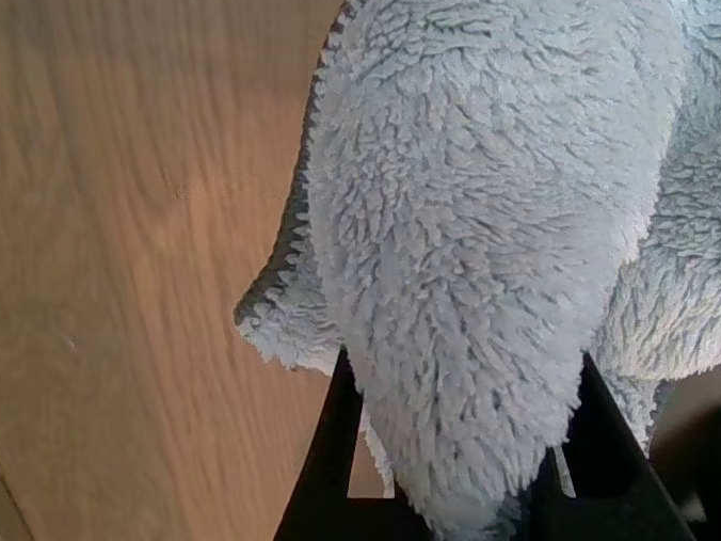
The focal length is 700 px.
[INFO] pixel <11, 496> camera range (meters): 0.566
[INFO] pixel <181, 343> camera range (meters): 0.475
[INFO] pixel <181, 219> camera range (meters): 0.416
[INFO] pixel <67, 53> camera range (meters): 0.355
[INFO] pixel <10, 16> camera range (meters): 0.343
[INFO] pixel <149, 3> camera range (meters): 0.343
